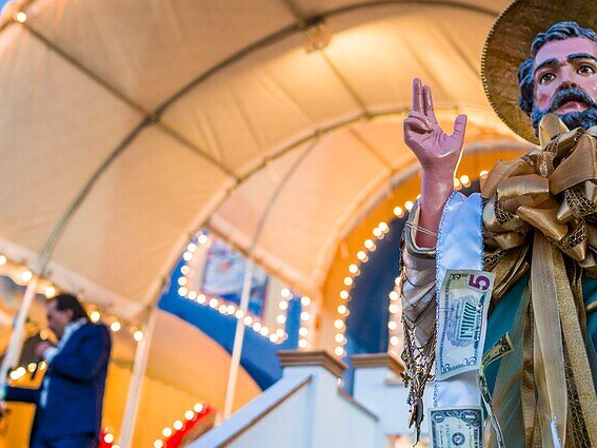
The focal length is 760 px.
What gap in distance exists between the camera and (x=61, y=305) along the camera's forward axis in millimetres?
4387

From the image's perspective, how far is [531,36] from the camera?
2.18m

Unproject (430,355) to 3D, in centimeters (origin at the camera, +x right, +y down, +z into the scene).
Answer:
(27, 27, 158)

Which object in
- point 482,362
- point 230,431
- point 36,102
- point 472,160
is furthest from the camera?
point 472,160

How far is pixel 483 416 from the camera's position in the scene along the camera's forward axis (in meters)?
1.33

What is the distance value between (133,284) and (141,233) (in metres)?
0.52

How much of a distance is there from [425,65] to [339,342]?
11.7ft

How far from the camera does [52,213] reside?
726 cm

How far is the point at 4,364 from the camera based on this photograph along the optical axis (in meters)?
6.56

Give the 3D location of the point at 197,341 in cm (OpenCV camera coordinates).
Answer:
(-128, 148, 972)

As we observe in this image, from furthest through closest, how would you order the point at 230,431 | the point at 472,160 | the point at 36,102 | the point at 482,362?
the point at 472,160 → the point at 36,102 → the point at 230,431 → the point at 482,362

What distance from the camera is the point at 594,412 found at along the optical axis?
129cm

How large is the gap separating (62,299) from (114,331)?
3.56m

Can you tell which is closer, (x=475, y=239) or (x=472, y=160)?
(x=475, y=239)

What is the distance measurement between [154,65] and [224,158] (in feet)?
4.32

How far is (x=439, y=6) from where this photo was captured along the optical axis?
6417 millimetres

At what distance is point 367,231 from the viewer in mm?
9370

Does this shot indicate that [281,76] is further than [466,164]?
No

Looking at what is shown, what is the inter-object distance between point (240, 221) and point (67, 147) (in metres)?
2.33

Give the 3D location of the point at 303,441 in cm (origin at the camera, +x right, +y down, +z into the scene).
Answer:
(2, 78, 276)

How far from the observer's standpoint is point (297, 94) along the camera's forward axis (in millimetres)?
7740

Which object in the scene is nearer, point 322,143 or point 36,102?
point 36,102

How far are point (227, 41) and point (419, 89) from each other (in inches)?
220
